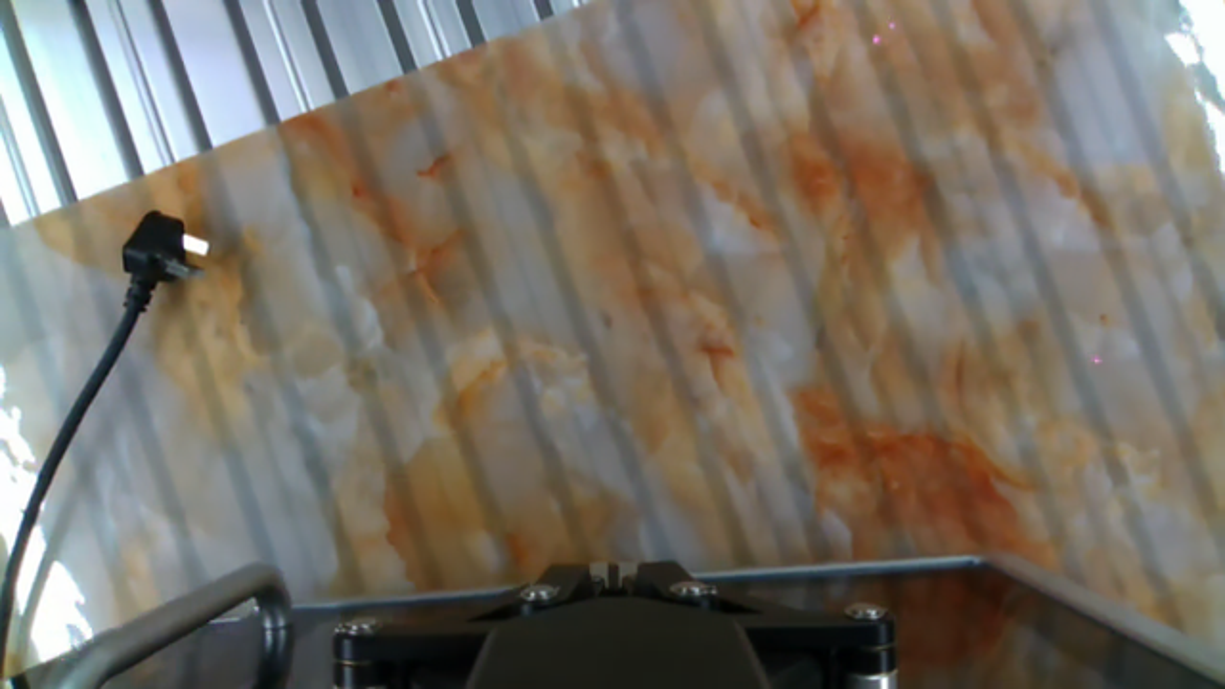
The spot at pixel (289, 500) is 0.0 cm above the tabletop.
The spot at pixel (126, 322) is 1.7 cm above the tabletop.
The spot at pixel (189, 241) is 2.1 cm above the tabletop.
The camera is 47.0 cm above the tabletop.
